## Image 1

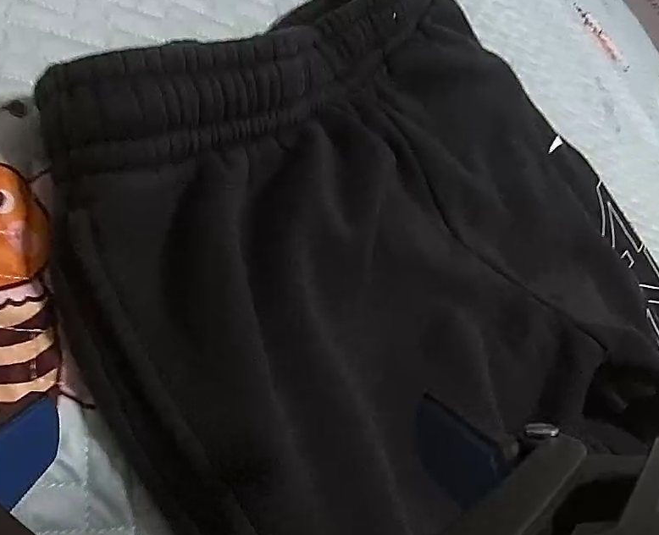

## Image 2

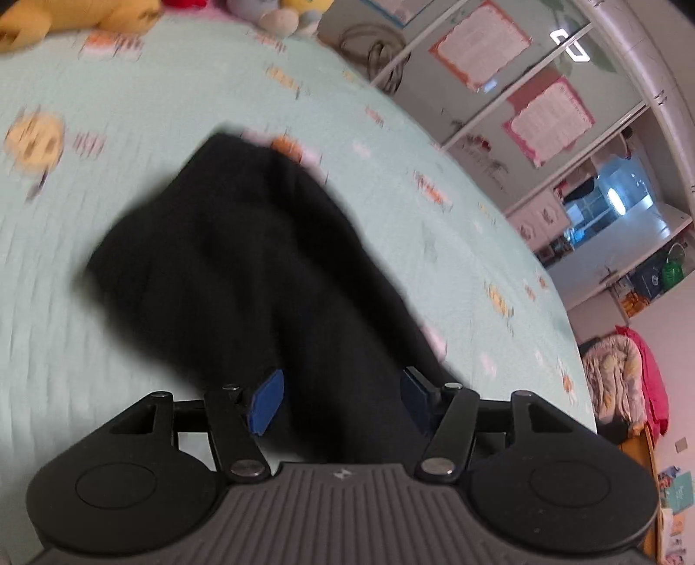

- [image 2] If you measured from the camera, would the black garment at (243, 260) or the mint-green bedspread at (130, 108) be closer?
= black garment
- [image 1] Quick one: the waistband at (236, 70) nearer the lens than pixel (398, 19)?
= Yes
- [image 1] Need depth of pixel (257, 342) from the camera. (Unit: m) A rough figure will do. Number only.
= 0.19
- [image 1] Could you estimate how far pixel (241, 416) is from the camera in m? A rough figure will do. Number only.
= 0.18
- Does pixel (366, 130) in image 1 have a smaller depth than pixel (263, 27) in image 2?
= Yes
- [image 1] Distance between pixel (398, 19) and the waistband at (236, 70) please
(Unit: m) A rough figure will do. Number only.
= 0.14
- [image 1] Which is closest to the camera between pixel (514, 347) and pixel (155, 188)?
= pixel (155, 188)
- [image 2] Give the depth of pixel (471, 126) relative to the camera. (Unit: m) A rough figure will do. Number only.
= 1.84
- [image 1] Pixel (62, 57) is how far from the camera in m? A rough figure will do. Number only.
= 0.21
